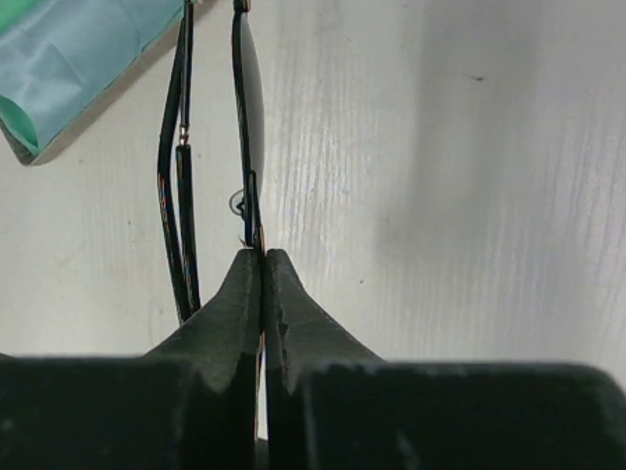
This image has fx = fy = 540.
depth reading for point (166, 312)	32.3 centimetres
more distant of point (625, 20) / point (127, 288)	Point (127, 288)
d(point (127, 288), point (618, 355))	25.9 centimetres
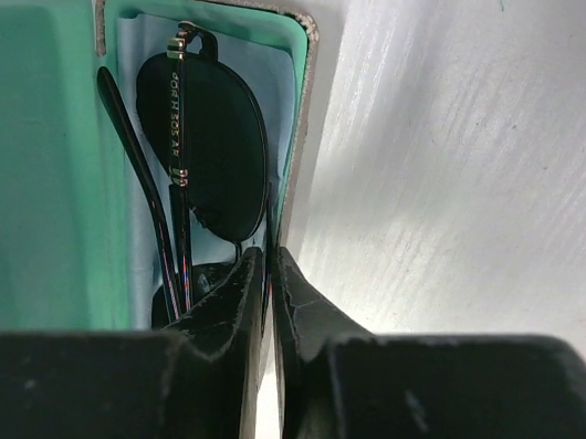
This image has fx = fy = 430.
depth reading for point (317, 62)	13.2 centimetres
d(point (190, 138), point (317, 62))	4.6 centimetres
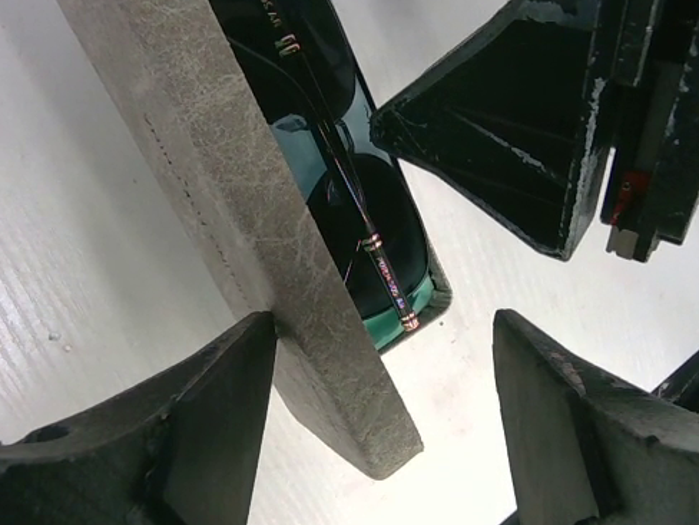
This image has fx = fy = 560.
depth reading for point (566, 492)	8.6 centimetres
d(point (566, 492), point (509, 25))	9.7 centimetres
